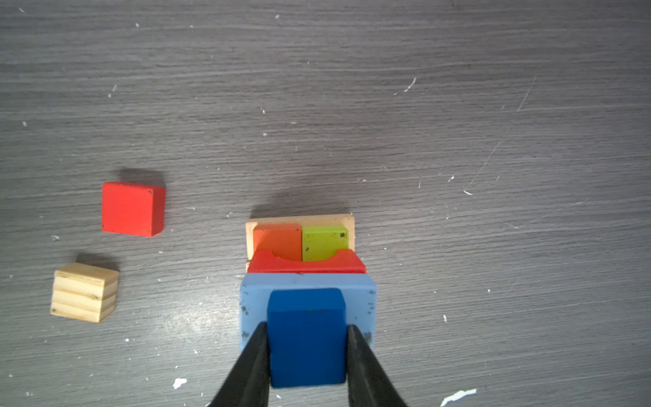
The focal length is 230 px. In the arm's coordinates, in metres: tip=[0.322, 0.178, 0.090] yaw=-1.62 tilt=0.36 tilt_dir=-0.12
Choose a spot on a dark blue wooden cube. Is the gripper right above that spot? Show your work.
Dark blue wooden cube: at (306, 338)
Spot straight below the gripper: (312, 334)
Error right in the picture ≈ -0.002 m
Error up in the picture ≈ 0.008 m
Picture right, in the arm's axes = (cos(yaw), sin(yaw)) = (cos(-1.62), sin(-1.62)) = (-0.049, -0.999)
Picture up, in the arm's axes = (-sin(yaw), cos(yaw)) = (0.999, -0.049)
Move = error right * picture right + error up * picture up = -0.002 * (-0.049, -0.999) + 0.008 * (0.999, -0.049) = (0.008, 0.002) m
Target = tip + move = (0.322, 0.178) + (0.008, 0.002) = (0.330, 0.180) m
Distance to move = sqrt(0.008^2 + 0.002^2) = 0.008 m
Lined up (within 0.02 m)? 0.008 < 0.02, so yes
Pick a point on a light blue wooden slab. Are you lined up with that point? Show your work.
Light blue wooden slab: at (254, 296)
Spot straight below the gripper: (312, 334)
Error right in the picture ≈ -0.025 m
Error up in the picture ≈ 0.014 m
Picture right, in the arm's axes = (cos(yaw), sin(yaw)) = (cos(-1.62), sin(-1.62)) = (-0.049, -0.999)
Picture up, in the arm's axes = (-sin(yaw), cos(yaw)) = (0.999, -0.049)
Move = error right * picture right + error up * picture up = -0.025 * (-0.049, -0.999) + 0.014 * (0.999, -0.049) = (0.015, 0.024) m
Target = tip + move = (0.322, 0.178) + (0.015, 0.024) = (0.337, 0.202) m
Distance to move = sqrt(0.015^2 + 0.024^2) = 0.028 m
Lined up (within 0.02 m)? 0.028 >= 0.02, so no
